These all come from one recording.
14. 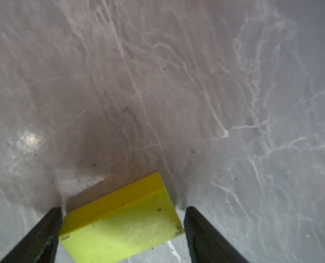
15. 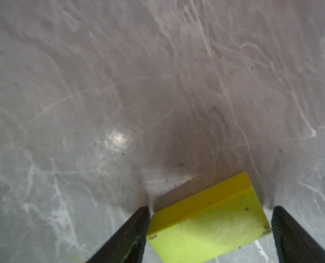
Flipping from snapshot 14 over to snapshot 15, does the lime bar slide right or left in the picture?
right
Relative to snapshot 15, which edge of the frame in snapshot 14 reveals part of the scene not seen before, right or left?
right
